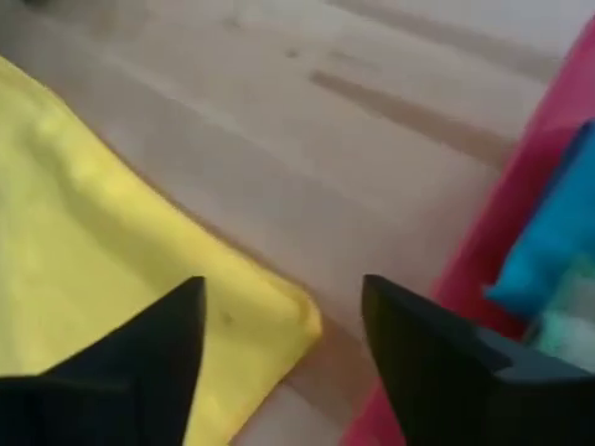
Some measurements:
how far forward along the gripper's axis is the teal cloth at pixel <574, 211> relative to the finger tips 42 millimetres
How much should the hand move in the plane normal to the approach direction to point right at the teal cloth at pixel <574, 211>? Right: 108 millimetres, up: 9 millimetres
